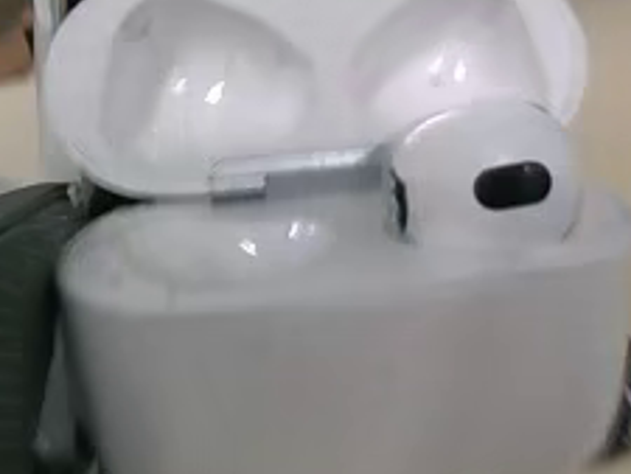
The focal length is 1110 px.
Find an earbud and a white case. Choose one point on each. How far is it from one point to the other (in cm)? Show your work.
Earbud: pixel (486, 175), depth: about 9.6 cm
White case: pixel (298, 371), depth: about 9.0 cm
Offset in the image plane: about 2.2 cm
Depth offset = 9.6 - 9.0 = 0.6 cm
Total distance = sqrt(offset in the image plane^2 + depth offset^2) = sqrt(2.2^2 + 0.6^2) = 2.3 cm
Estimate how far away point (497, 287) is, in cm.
9.1
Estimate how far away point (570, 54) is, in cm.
11.6
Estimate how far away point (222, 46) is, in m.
0.109
